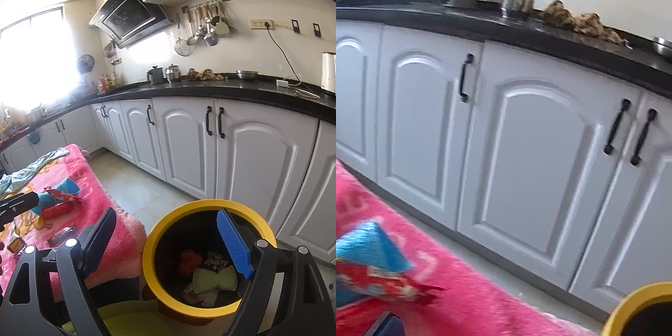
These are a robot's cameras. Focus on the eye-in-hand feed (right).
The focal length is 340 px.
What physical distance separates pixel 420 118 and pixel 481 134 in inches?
8.96

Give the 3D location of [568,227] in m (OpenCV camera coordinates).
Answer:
(0.162, 0.149, 0.841)

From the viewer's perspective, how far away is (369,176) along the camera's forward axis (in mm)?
1268

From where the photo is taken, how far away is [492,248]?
1018 millimetres

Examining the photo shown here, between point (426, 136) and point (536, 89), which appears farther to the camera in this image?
point (426, 136)

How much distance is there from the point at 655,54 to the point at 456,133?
26.43 inches

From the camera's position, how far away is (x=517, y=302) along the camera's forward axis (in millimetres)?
289

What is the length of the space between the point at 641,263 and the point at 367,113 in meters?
1.011

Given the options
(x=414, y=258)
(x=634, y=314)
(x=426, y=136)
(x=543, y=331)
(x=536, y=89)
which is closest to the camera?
(x=543, y=331)

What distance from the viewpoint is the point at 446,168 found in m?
1.009

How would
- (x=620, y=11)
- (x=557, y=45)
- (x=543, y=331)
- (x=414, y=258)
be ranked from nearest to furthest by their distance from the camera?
(x=543, y=331), (x=414, y=258), (x=557, y=45), (x=620, y=11)

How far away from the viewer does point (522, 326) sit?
0.872ft

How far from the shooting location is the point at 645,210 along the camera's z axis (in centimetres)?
70.9

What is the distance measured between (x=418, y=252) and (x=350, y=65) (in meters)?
1.035

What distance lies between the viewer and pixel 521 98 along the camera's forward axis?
79.5cm

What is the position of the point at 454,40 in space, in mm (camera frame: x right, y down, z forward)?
(-133, -336, 845)

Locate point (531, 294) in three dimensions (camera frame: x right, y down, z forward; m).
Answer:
(0.080, 0.385, 0.985)

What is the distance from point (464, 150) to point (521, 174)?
0.183m

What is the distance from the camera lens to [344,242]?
248 mm

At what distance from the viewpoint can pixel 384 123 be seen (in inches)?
43.61

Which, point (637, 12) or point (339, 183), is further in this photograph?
point (637, 12)

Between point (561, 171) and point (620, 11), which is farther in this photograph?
point (620, 11)

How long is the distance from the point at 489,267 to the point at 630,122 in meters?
0.651
